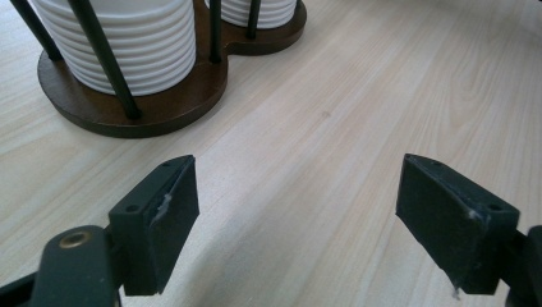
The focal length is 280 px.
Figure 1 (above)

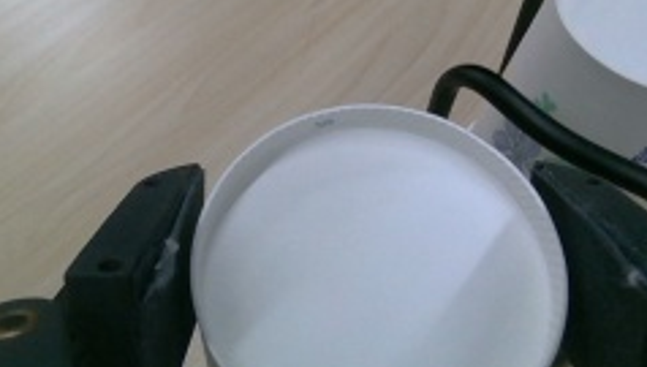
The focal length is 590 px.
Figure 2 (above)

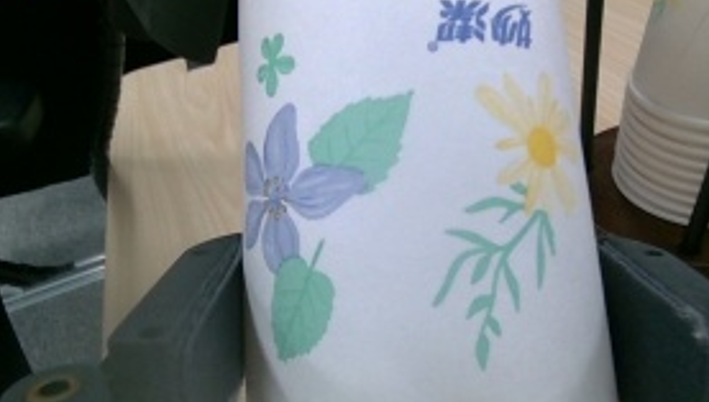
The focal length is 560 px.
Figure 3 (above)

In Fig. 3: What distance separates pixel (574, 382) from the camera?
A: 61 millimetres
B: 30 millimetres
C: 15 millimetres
A
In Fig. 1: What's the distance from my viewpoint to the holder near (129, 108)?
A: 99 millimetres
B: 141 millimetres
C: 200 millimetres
B
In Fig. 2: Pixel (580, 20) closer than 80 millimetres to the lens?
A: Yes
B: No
B
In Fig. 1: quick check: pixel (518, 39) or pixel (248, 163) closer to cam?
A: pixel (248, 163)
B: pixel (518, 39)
A
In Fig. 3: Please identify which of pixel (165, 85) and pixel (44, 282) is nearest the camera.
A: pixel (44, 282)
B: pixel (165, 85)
B
